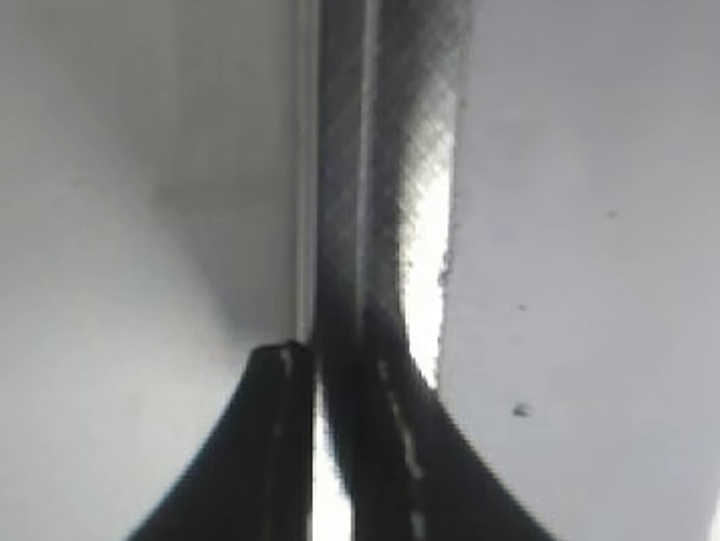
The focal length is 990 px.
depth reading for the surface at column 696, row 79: 4.6 in.
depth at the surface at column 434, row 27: 4.3 in.
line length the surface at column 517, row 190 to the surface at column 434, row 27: 0.9 in.
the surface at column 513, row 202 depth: 4.8 in.
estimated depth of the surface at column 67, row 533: 5.5 in.
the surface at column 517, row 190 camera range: 4.8 in.
